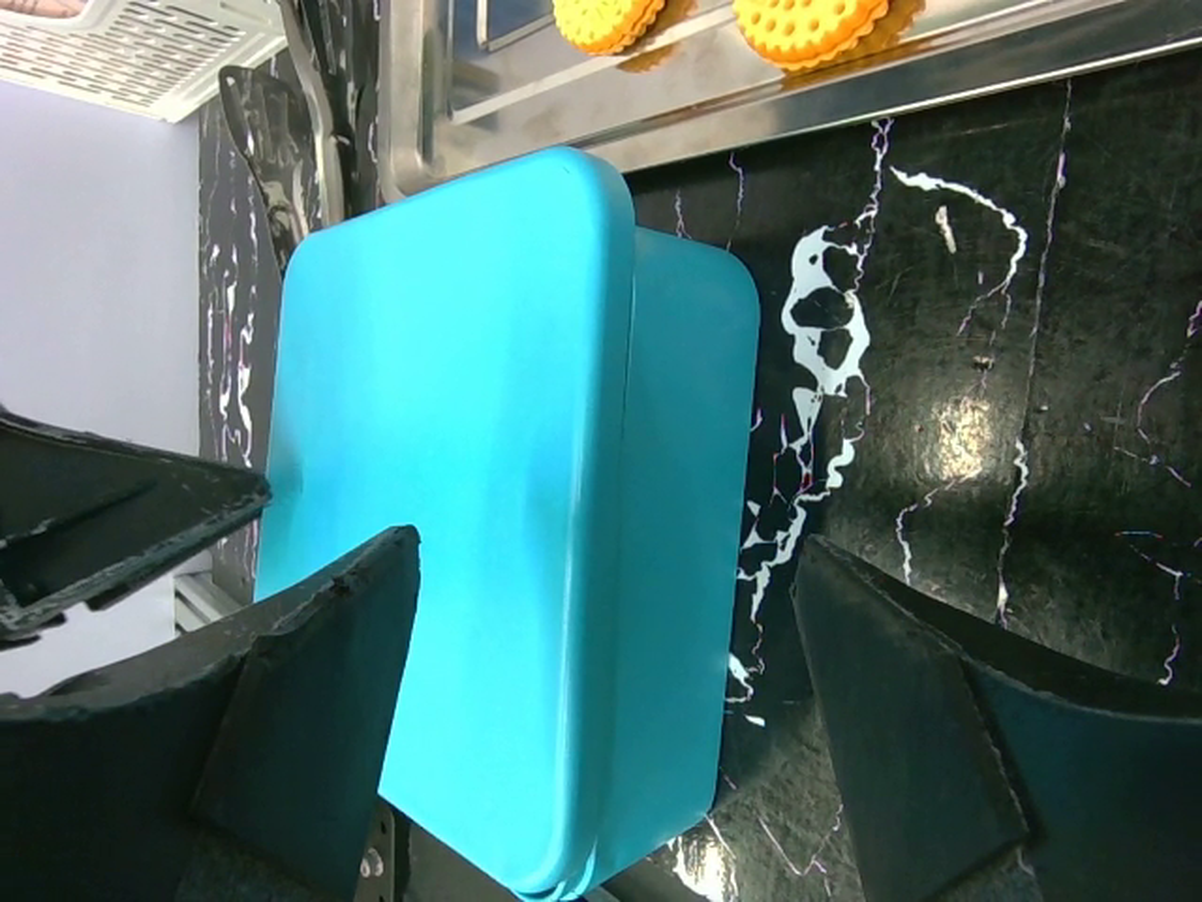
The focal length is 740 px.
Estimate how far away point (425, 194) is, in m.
0.213
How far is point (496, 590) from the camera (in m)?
0.184
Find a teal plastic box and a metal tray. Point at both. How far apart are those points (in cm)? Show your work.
Teal plastic box: pixel (515, 371), depth ≈ 17.9 cm
Metal tray: pixel (481, 83), depth ≈ 29.5 cm
Offset in the image plane ≈ 13.3 cm
Depth offset = 29.5 - 17.9 = 11.6 cm
Total distance = √(offset in the image plane² + depth offset²) = √(13.3² + 11.6²) = 17.6 cm
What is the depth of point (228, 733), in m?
0.077
